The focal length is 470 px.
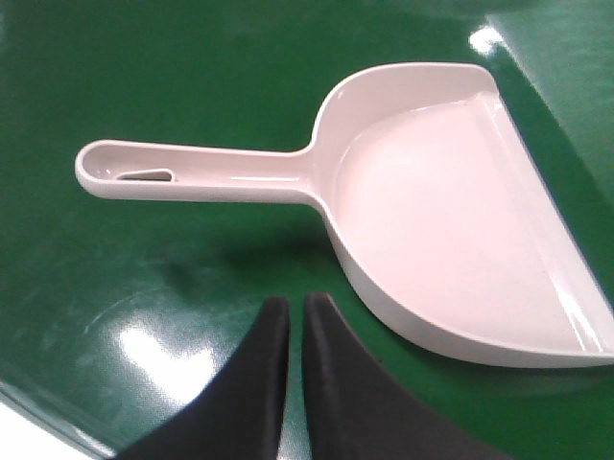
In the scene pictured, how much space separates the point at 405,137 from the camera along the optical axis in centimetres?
35.8

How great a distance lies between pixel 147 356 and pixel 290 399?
88 mm

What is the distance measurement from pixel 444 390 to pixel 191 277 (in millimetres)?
165

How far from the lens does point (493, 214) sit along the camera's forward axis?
0.321 m

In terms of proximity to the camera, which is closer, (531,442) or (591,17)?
(531,442)

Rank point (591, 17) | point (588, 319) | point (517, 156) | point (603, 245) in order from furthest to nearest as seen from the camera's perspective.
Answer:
point (591, 17), point (517, 156), point (603, 245), point (588, 319)

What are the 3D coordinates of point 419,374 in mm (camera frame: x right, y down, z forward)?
(71, 93, 269)

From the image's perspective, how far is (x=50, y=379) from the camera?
272mm

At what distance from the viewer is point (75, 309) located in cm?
29.6

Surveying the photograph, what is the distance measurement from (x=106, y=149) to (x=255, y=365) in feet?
0.620

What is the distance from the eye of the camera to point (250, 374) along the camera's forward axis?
0.271 feet

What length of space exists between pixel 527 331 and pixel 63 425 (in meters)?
0.265

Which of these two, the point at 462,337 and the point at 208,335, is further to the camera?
the point at 208,335

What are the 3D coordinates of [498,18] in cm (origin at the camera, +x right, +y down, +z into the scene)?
(19.2, -17.9, 44.7)

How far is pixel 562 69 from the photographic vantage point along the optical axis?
0.403 m

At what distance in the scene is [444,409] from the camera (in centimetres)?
25.9

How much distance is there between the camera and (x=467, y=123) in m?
0.368

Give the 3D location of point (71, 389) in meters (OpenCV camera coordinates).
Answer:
(-0.124, 0.101, 0.269)

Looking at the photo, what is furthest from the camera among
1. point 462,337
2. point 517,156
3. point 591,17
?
point 591,17

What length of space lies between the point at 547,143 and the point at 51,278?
36.3 cm

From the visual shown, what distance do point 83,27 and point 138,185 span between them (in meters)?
0.311

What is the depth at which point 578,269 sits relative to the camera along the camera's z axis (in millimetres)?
297

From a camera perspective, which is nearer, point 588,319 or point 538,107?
point 588,319
